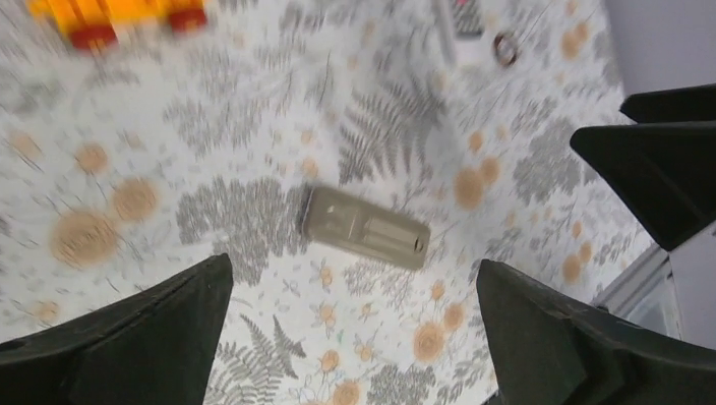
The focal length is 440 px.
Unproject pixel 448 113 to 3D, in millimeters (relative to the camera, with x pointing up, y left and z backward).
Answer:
(96, -98, -477)

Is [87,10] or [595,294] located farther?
[595,294]

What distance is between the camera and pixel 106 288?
303 millimetres

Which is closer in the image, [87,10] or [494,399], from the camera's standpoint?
[87,10]

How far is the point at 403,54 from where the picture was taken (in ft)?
1.467

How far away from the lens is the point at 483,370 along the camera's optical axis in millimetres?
494

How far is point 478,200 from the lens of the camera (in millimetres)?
498

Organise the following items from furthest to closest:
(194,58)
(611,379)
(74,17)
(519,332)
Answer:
(194,58), (74,17), (519,332), (611,379)

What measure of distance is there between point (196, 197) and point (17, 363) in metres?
0.288

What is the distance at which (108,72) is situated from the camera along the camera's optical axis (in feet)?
1.014

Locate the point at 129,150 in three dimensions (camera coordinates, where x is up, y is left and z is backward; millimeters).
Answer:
(37, 164, -314)

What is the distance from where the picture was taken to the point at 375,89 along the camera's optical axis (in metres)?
0.429

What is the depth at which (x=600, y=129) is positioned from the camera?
23.6 centimetres

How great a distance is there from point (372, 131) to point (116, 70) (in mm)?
219

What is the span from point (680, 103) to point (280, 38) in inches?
11.79

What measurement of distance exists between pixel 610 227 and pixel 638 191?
47.4 cm

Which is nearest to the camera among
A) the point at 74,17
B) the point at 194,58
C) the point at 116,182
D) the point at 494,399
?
the point at 74,17

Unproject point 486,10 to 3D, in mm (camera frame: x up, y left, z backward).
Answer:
(224, -151, -515)

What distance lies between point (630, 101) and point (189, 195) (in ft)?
1.058

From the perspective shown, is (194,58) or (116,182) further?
(194,58)

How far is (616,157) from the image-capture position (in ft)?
0.765

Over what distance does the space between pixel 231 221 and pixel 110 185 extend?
0.089 m

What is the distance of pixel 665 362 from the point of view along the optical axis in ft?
0.207
